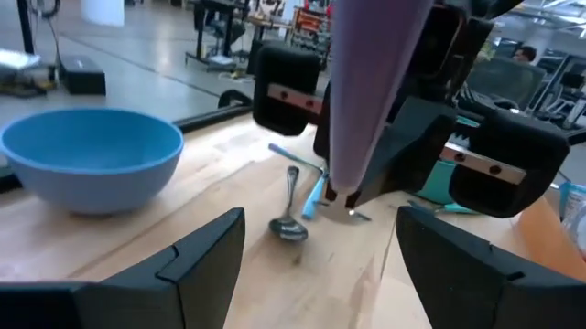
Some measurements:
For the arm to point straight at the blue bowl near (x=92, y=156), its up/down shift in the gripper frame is 4.9 cm down.
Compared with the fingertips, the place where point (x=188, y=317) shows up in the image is lower.
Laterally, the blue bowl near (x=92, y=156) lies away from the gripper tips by 24.4 cm left.
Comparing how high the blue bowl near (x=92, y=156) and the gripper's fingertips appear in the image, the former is higher.
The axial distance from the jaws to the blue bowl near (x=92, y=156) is 22.5 cm.
